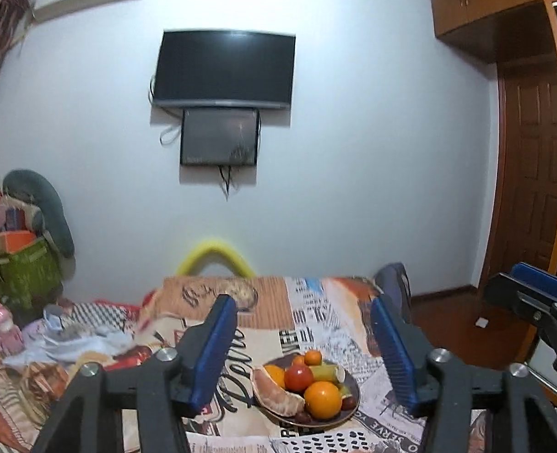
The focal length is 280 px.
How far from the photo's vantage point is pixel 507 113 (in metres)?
1.53

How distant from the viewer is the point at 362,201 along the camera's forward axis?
1.65 m

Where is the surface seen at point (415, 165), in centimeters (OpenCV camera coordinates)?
(89.3, -40.4, 166.1)

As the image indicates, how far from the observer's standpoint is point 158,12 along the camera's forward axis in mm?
1163

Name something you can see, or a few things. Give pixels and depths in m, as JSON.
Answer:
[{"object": "plate", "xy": [345, 415], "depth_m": 0.383}]

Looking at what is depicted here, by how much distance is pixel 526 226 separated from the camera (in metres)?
1.46

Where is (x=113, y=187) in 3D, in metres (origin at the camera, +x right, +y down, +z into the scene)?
(-0.914, -0.213, 1.348)

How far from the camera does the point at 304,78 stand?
4.659 ft

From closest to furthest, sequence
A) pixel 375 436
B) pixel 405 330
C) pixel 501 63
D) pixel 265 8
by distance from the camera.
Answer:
1. pixel 405 330
2. pixel 375 436
3. pixel 265 8
4. pixel 501 63

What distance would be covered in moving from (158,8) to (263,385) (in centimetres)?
182.3

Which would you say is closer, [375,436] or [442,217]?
[375,436]

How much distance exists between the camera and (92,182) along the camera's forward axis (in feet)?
4.31

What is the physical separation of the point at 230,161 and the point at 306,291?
0.82 metres

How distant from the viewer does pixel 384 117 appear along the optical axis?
155.1 cm

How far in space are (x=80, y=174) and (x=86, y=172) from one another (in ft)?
0.14

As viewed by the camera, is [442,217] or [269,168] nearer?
[269,168]

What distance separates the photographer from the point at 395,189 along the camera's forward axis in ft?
5.48

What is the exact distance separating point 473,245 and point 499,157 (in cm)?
77.6
